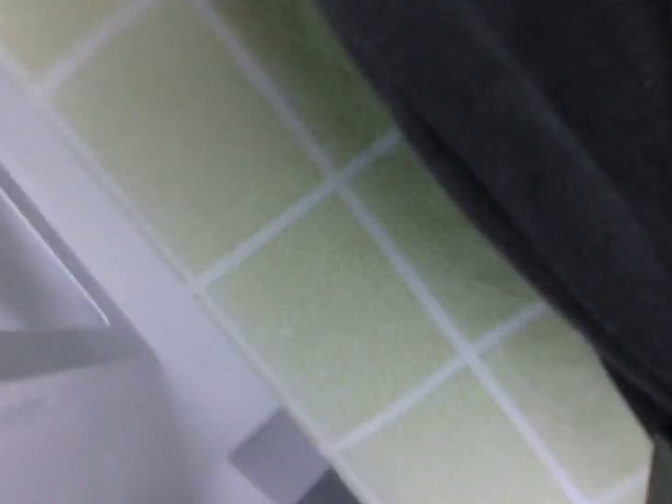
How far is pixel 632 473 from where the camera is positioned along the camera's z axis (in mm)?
186

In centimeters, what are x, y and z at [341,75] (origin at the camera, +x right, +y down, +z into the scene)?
(0.1, -3.7, 17.6)

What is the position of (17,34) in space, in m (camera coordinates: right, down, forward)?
(-0.066, -0.045, 0.184)

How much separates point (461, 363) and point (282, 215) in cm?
5.3

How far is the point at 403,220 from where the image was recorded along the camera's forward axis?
18.2 centimetres

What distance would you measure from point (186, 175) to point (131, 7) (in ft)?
0.117

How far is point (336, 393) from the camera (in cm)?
19.4

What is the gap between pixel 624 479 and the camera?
0.614ft

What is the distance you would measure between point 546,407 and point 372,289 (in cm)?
4.9

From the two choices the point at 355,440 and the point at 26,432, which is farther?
the point at 26,432

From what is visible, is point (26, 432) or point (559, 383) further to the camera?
point (26, 432)

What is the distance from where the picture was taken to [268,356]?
0.194m

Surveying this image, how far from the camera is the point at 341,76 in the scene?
176mm

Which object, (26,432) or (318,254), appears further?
(26,432)

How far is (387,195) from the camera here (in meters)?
0.181

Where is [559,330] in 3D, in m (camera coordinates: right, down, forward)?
(0.050, 0.018, 0.183)

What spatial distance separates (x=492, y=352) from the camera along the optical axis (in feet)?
0.611

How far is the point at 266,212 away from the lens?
186 mm

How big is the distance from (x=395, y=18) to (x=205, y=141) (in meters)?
0.049

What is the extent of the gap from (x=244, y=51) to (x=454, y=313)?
7.2cm

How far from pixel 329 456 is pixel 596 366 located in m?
0.066
